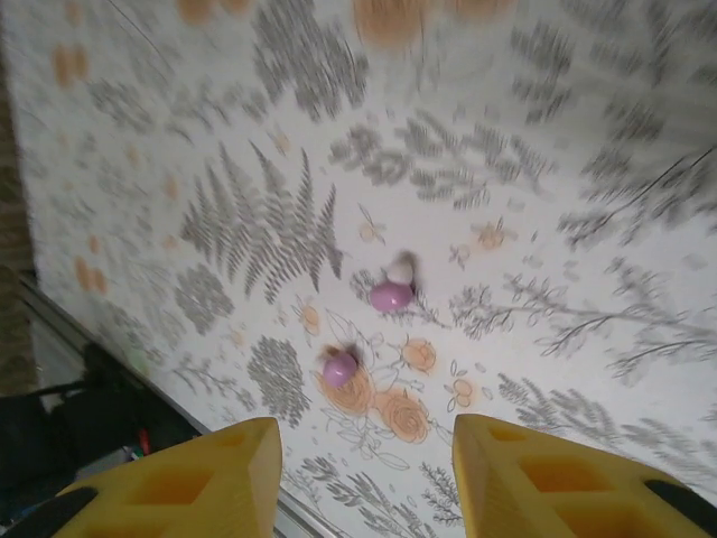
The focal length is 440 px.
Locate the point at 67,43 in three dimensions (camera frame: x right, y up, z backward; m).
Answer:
(-0.256, 0.196, -0.377)

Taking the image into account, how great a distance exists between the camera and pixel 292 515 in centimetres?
31.3

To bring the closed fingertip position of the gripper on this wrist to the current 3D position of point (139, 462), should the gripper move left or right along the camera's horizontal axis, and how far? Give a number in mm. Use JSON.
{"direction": "left", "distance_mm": 38}

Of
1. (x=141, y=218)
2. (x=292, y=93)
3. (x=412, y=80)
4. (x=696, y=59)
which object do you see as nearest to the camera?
(x=696, y=59)

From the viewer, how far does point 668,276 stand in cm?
14.6

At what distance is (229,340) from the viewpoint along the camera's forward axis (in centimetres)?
31.6

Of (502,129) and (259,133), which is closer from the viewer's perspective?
(502,129)

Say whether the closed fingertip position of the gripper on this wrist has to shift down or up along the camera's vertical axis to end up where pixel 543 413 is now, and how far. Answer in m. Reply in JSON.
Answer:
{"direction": "down", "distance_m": 0.025}

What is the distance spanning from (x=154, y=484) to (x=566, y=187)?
15.6 cm

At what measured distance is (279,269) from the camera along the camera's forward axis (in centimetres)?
26.7

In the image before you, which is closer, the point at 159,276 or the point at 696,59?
the point at 696,59

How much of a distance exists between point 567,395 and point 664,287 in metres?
0.06

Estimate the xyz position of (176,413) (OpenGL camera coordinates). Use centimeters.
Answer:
(-16.7, -13.0, -39.2)

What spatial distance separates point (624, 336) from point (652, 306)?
0.01m

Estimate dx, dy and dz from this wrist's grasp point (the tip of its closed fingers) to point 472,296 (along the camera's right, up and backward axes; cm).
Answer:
(4.7, 2.3, -9.9)

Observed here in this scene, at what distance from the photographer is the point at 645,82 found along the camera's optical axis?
0.14m

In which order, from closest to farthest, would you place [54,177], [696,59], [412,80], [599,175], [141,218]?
[696,59]
[599,175]
[412,80]
[141,218]
[54,177]

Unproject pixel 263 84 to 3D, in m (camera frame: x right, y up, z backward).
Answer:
(-0.055, 0.103, -0.243)

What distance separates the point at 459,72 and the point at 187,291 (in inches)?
10.14

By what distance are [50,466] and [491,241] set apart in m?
0.39

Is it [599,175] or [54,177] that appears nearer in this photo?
[599,175]

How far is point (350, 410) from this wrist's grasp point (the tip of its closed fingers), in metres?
0.17

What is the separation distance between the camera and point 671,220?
14.3 cm

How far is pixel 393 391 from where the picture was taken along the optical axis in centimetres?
23.1

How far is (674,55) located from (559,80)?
0.03 metres

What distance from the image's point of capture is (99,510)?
5.8 centimetres

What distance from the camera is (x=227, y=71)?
25.9 cm
